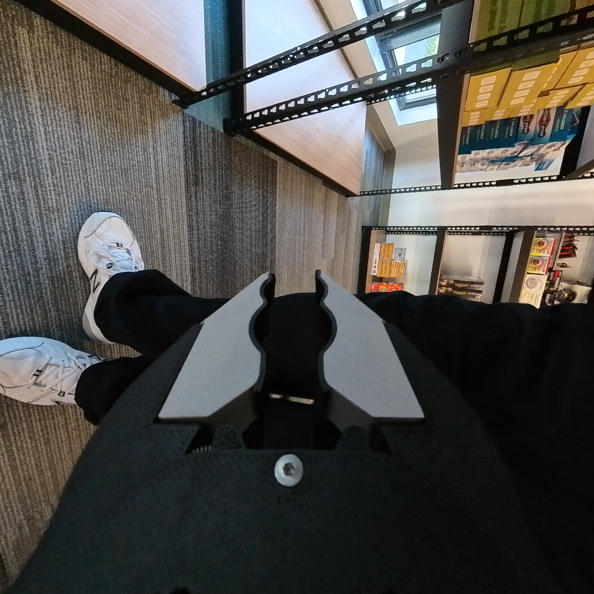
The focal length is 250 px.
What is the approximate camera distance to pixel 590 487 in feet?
0.51

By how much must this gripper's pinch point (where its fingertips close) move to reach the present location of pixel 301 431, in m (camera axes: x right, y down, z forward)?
(0.006, 0.174, 0.143)

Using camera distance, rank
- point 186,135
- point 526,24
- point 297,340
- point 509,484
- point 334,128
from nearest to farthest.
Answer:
point 509,484 < point 297,340 < point 526,24 < point 186,135 < point 334,128

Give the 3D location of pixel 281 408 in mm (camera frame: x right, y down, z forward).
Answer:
(-21, 151, 337)

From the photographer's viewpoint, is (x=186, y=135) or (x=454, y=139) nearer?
(x=186, y=135)

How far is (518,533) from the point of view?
0.148 ft

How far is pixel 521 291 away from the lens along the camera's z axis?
5.773 feet

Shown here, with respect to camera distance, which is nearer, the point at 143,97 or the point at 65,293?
the point at 65,293

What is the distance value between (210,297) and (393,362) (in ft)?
2.75

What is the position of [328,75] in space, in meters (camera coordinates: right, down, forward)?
(0.148, -1.032, 1.161)

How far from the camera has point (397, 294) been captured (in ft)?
1.01

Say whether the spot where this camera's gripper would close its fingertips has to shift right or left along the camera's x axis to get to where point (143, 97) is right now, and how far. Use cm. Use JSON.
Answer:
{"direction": "left", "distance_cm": 36.6}

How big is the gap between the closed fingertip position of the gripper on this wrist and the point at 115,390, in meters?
0.42

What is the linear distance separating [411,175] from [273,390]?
279.3 cm

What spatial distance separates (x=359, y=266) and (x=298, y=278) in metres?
1.16

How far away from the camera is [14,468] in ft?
1.59

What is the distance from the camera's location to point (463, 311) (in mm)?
261

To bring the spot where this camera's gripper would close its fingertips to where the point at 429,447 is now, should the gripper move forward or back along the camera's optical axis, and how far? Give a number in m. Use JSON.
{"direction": "back", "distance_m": 0.095}

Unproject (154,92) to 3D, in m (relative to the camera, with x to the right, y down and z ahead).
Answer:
(-0.351, -0.505, 0.614)

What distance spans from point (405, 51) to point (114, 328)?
202.2 cm

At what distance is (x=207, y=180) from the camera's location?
779mm

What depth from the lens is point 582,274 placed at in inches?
79.46

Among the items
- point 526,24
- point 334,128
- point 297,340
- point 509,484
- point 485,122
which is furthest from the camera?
point 334,128

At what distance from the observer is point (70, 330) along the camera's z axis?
53.3cm

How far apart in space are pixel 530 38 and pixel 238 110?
0.70 metres

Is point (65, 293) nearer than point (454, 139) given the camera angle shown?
Yes

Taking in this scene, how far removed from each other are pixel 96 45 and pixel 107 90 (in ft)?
0.24
